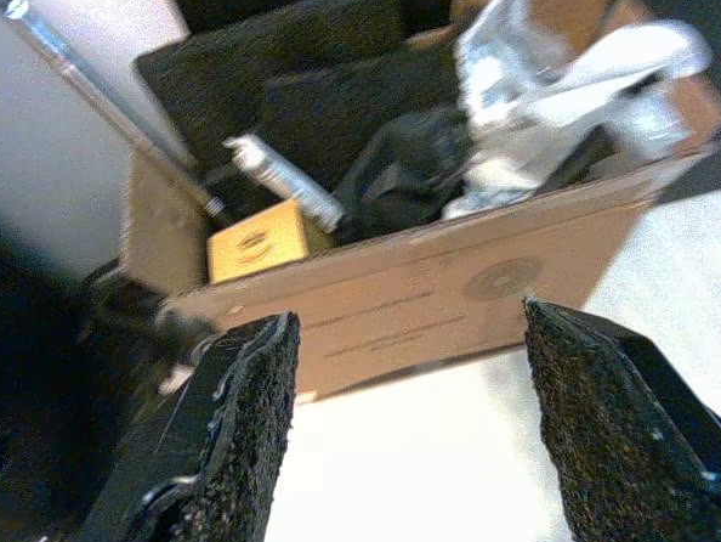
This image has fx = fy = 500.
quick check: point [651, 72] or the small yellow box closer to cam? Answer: Point [651, 72]
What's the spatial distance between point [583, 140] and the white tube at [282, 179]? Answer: 0.247 m
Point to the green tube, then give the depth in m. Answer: Can't see any green tube
